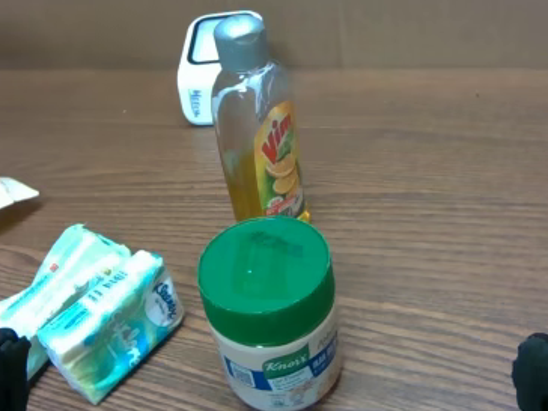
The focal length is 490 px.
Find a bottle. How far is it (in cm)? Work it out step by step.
Location: (252, 103)
Opposite edges: (216, 126), (293, 114)
Size in pixels = √((293 - 216)² + (126 - 114)²) = 78 px
Actual size ≈ 5.0 cm
Distance from the camera = focal length · actual size / size in pixels = 490 · 5.0 / 78 = 31.4 cm
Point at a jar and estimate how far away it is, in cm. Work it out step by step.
Location: (265, 276)
Opposite edges: (210, 324), (334, 306)
Size in pixels = √((334 - 210)² + (324 - 306)²) = 125 px
Actual size ≈ 5.8 cm
Distance from the camera = focal length · actual size / size in pixels = 490 · 5.8 / 125 = 22.7 cm
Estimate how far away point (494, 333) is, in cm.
27.8
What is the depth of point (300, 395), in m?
0.242
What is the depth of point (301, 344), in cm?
22.5
